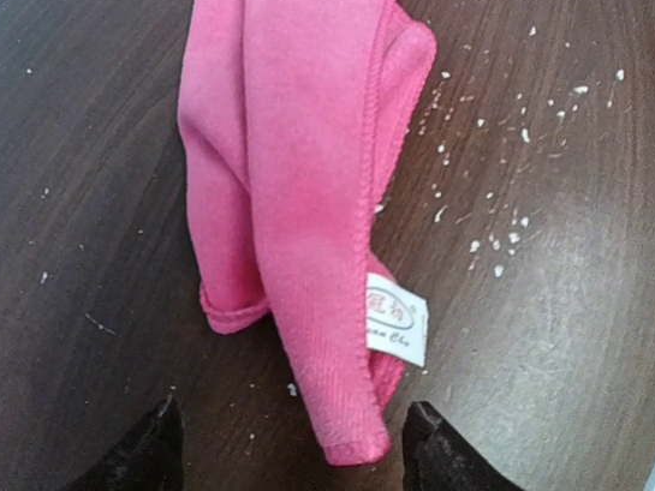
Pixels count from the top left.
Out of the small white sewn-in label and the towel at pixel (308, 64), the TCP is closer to the small white sewn-in label.
